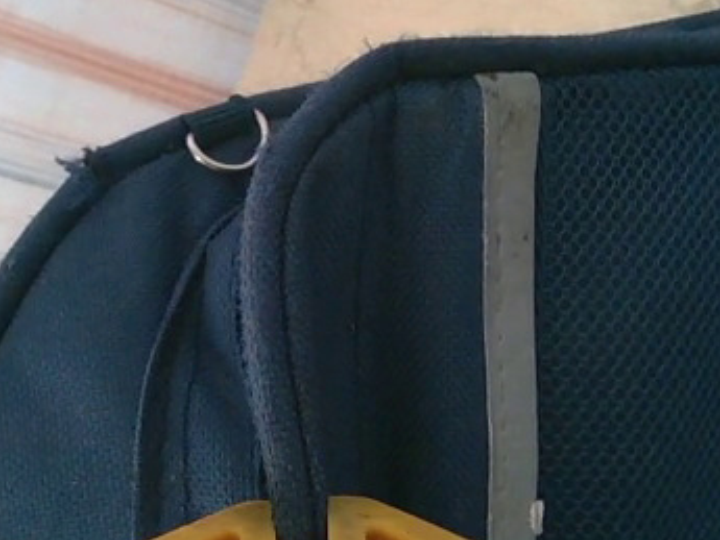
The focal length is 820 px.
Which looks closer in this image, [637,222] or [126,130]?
[637,222]

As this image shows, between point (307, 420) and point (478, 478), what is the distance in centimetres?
3.6

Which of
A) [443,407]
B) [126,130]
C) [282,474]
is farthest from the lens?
[126,130]

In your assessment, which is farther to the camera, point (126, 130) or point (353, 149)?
point (126, 130)

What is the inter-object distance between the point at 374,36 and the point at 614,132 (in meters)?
0.439

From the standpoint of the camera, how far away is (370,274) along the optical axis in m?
0.106

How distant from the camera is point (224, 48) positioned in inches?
29.73

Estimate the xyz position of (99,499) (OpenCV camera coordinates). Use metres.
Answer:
(-0.038, 0.034, 0.119)

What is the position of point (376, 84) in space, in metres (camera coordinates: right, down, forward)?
(0.002, -0.023, 0.102)

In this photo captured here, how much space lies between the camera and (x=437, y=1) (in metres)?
0.480

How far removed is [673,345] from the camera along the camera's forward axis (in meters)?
0.118

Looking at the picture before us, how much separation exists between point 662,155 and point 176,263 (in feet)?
0.238

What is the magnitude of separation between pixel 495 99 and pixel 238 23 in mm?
686

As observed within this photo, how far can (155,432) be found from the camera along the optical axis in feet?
0.386

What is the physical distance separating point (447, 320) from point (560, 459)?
0.080 feet

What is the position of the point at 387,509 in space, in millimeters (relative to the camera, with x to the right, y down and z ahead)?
(3, 25, 88)

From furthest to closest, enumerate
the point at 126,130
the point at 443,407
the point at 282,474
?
the point at 126,130 > the point at 443,407 > the point at 282,474

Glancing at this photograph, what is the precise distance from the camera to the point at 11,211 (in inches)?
28.04

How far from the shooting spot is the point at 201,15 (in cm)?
73.5

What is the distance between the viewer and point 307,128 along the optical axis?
92 millimetres

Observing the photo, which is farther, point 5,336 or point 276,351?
point 5,336

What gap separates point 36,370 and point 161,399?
0.023 m

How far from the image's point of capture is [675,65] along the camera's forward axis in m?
0.119
